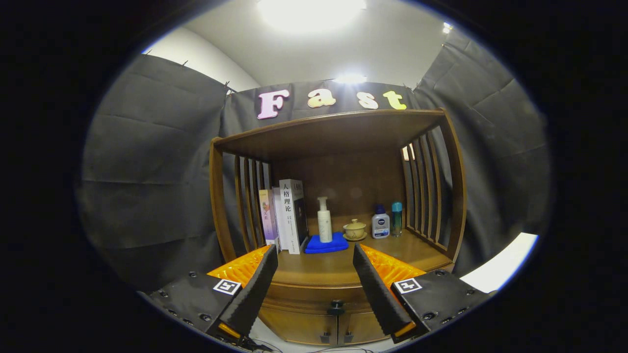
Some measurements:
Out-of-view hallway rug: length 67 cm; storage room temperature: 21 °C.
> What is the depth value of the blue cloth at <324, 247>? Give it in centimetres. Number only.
44.8
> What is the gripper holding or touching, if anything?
The gripper isn't holding anything.
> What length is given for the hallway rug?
67 cm
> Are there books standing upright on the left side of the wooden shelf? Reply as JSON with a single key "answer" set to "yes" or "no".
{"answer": "yes"}
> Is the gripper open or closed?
It is open.
